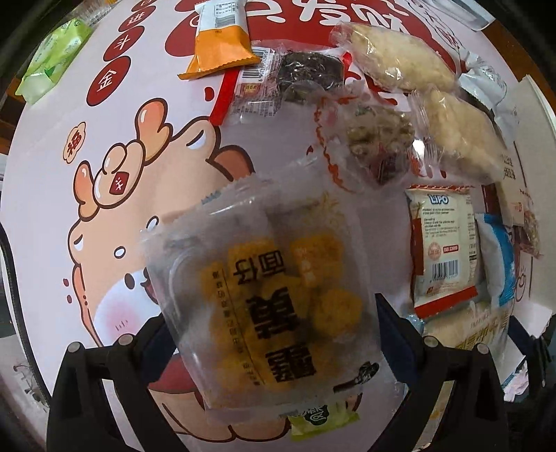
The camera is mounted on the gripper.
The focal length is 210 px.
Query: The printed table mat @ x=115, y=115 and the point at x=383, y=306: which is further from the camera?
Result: the printed table mat @ x=115, y=115
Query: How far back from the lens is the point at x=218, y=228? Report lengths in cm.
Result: 8.0 cm
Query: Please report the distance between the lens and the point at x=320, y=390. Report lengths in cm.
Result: 7.2 cm
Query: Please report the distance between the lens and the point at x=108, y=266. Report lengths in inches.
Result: 4.4 in
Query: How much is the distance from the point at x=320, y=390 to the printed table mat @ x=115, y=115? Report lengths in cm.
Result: 22.1 cm
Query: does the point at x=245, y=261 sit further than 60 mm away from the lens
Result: yes
